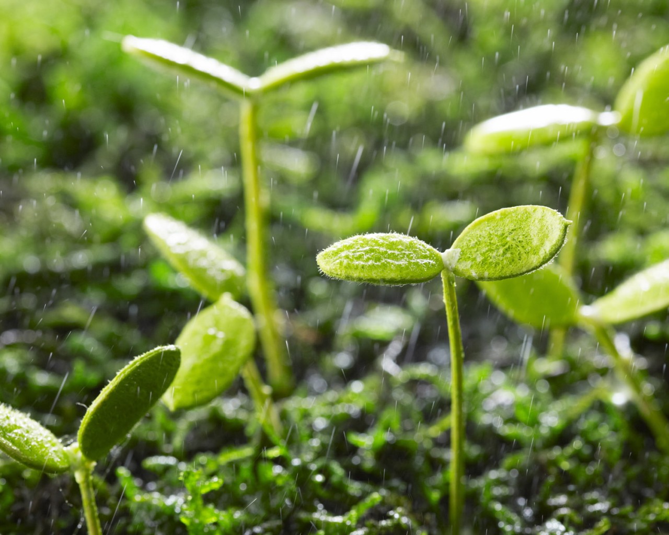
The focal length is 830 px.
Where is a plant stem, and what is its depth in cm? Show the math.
Location: (260, 254)
Opposite edges: (243, 100), (277, 394)
Size in the image = sqrt((277 - 243)^2 + (394 - 100)^2) = 296 px
Physical size: about 4.3 cm
Depth = focal length * physical size / size in the image = 830 * 4.3 / 296 = 12.1 cm
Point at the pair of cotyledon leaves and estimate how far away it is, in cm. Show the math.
Location: (271, 76)
Opposite edges: (124, 49), (399, 59)
Size in the image = sqrt((399 - 124)^2 + (59 - 49)^2) = 275 px
Physical size: about 3.7 cm
Depth = focal length * physical size / size in the image = 830 * 3.7 / 275 = 11.2 cm
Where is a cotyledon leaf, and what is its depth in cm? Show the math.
Location: (326, 62)
Opposite edges: (258, 79), (400, 52)
Size in the image = sqrt((400 - 258)^2 + (79 - 52)^2) = 145 px
Physical size: about 1.9 cm
Depth = focal length * physical size / size in the image = 830 * 1.9 / 145 = 10.9 cm
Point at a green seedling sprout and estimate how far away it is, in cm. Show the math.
Location: (248, 153)
Opposite edges: (253, 78), (277, 394)
Size in the image = sqrt((277 - 253)^2 + (394 - 78)^2) = 317 px
Physical size: about 4.4 cm
Depth = focal length * physical size / size in the image = 830 * 4.4 / 317 = 11.5 cm
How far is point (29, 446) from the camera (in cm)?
8.8
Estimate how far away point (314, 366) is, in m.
0.14
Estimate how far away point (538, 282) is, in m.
0.10
